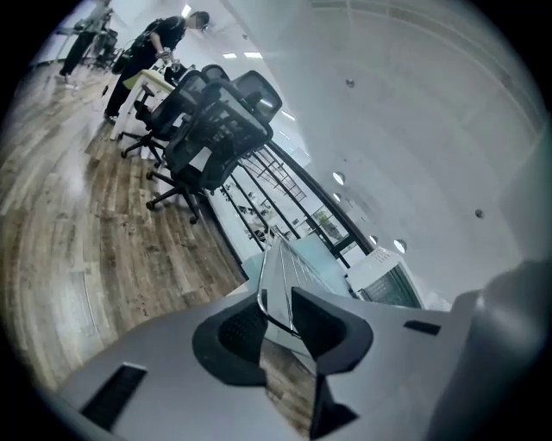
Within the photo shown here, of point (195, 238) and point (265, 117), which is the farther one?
point (195, 238)

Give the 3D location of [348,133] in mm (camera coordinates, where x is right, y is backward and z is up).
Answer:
(2034, -3040, 2609)

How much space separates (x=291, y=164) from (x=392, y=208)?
452.4 centimetres

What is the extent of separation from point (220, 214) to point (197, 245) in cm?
45.3

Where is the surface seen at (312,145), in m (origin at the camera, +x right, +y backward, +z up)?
(1.162, -3.926, 2.676)

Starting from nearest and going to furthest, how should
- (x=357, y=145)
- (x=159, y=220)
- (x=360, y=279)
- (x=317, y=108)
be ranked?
1. (x=360, y=279)
2. (x=159, y=220)
3. (x=317, y=108)
4. (x=357, y=145)

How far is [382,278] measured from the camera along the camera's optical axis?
61.2 centimetres

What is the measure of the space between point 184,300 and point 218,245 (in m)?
0.574

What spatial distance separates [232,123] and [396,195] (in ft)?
15.205

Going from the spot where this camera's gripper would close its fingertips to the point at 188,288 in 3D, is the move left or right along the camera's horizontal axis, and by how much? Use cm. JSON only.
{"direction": "left", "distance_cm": 58.2}

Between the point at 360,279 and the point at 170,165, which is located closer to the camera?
the point at 360,279

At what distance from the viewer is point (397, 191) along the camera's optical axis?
2.998 metres

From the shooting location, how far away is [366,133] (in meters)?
2.583

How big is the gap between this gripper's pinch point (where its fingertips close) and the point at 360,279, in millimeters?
566

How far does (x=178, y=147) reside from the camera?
0.624 m

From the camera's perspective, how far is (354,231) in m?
0.880

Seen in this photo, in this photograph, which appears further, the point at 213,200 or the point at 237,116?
the point at 213,200

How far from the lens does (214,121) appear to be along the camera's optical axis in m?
0.581

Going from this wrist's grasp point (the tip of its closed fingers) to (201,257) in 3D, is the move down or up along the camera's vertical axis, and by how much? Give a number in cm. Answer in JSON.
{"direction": "down", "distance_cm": 21.0}

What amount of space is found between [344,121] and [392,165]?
5.787ft

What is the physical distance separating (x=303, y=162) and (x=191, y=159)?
5.302 m

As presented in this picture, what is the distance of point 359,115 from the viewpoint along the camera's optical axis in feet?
7.581

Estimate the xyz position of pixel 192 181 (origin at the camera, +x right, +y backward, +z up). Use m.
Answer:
(-0.565, -0.751, 0.285)

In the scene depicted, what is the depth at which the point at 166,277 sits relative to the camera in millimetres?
616

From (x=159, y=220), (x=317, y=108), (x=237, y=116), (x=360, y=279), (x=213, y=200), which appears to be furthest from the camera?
(x=317, y=108)

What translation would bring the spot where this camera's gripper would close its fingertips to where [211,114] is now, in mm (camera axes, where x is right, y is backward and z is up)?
(-378, -442, 664)

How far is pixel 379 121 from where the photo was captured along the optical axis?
202.2 centimetres
